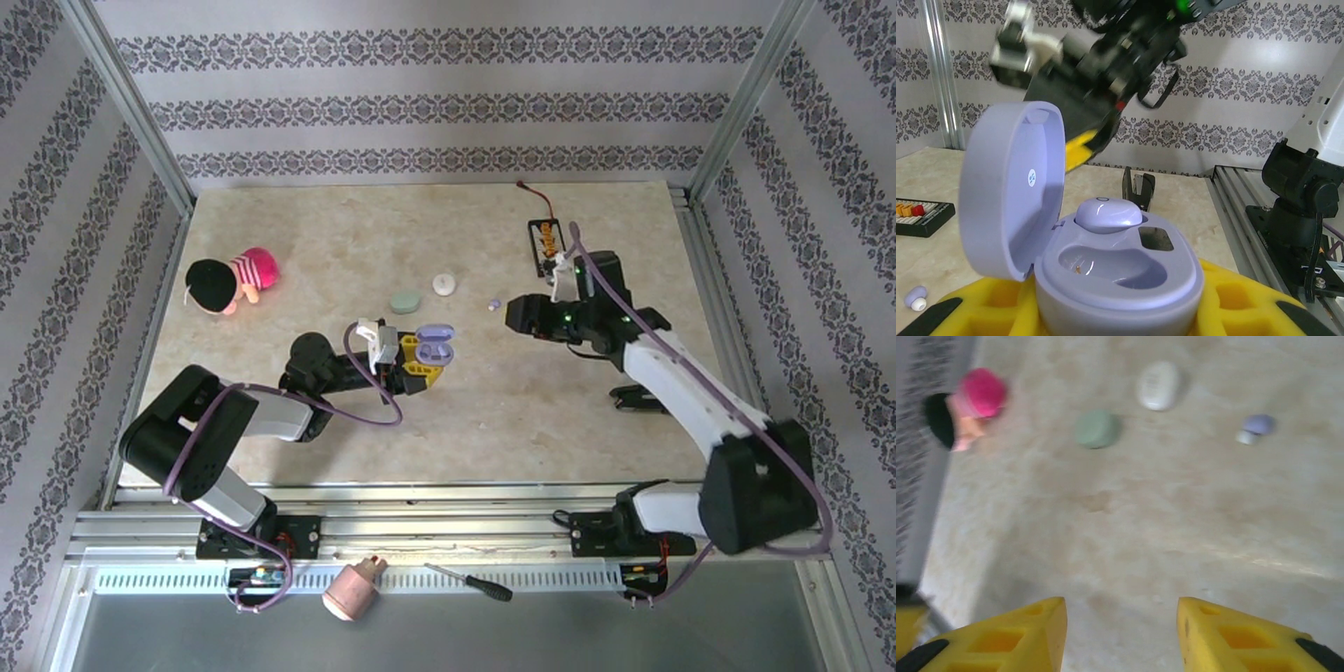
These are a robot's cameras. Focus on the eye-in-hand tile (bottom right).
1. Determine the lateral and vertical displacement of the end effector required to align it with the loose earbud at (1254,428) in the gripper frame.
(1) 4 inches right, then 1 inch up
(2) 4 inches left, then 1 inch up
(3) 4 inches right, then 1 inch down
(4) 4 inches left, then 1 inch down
1
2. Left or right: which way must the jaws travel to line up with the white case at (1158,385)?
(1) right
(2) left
1
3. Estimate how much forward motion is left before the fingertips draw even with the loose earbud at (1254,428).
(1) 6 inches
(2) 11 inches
1
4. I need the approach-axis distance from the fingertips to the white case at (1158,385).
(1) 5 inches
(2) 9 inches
2
